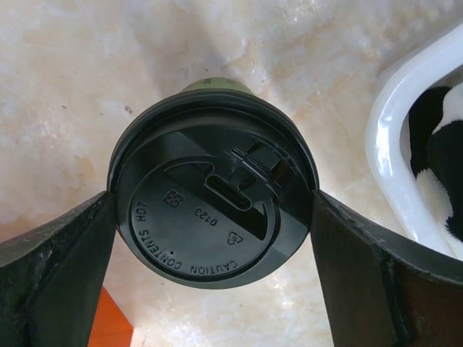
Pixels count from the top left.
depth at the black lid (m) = 0.13
